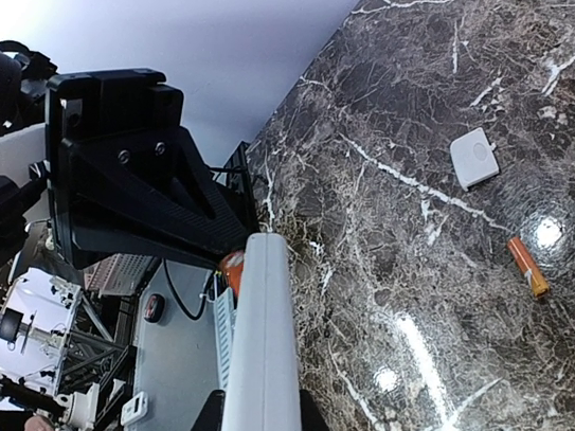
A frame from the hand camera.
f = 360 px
[request] How distant is the point at (405, 50) from the point at (78, 184) in inches? Tell me briefly.
[reply] Somewhere around 16.2 in.
[request] In this picture, how far from the camera is the point at (194, 127) in inches? Tell me briefly.
[reply] Its depth is about 28.9 in.
[request] Roughly how far is the point at (181, 380) from the point at (11, 119) in the actual scene in inches? Tell me briefly.
[reply] roughly 19.0 in
[request] Distance of the point at (107, 248) from camera < 11 in? Reply YES or NO.
[reply] YES
[request] dist the point at (506, 367) to the point at (107, 248) in inches? Tell me briefly.
[reply] About 9.1 in, straight-line.
[request] Estimate the camera's range to the point at (506, 367). Answer in inches. Tell me briefly.
[reply] I'd estimate 7.1 in.
[request] What's the z-distance of the point at (405, 50) from the camera in inches? Tell me briefly.
[reply] It's about 16.1 in away.
[request] please estimate depth for the point at (181, 380)
Answer in inches. Tell me briefly.
[reply] It's about 20.5 in away.
